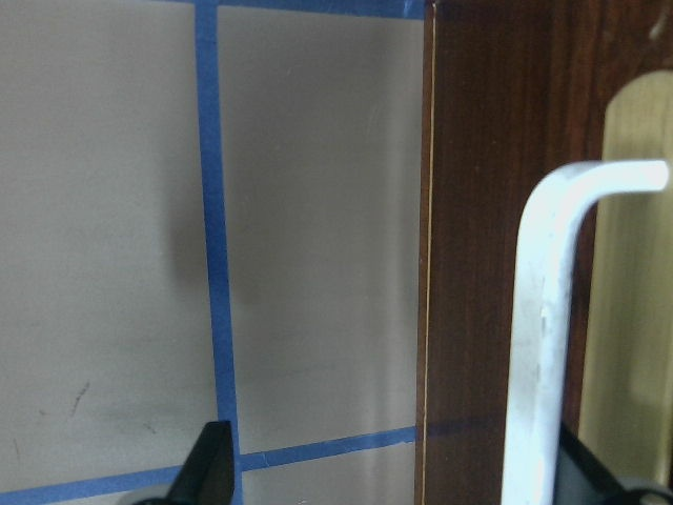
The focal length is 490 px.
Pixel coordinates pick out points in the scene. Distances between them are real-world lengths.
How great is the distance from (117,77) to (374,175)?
0.132m

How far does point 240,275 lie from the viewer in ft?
0.827

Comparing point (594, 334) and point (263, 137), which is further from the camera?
point (263, 137)

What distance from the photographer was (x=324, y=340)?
0.889 feet

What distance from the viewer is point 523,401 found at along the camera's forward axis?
13.0 centimetres

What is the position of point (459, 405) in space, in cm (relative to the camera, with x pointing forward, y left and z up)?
(25.0, -6.1, -7.7)

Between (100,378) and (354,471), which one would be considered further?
(354,471)

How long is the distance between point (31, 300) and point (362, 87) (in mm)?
191

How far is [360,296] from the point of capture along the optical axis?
272 mm

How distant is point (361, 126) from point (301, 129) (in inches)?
1.26

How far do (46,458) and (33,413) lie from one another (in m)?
0.025

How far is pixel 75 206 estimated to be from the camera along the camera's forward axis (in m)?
0.226

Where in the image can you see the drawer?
(494, 264)

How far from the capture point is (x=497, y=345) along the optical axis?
0.709 feet

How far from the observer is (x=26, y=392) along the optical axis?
23.5 cm

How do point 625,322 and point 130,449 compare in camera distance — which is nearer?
point 625,322

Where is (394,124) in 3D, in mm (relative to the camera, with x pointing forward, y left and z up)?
(259, -29, 69)

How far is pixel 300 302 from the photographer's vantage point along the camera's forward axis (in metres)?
0.263
